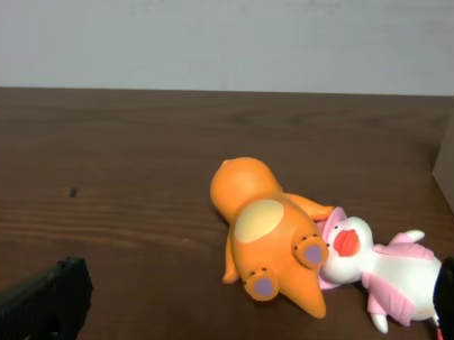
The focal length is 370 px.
Would light from a torch held at the orange toy at <278, 254> have to travel right or left across the picture to reach the white duck toy at <395, 267>? Return JSON.

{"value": "right"}

If crop_x is updated from the orange toy at <278, 254>'s center x to the white duck toy at <395, 267>'s center x, does the crop move toward the left or right? Return JSON.

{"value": "right"}

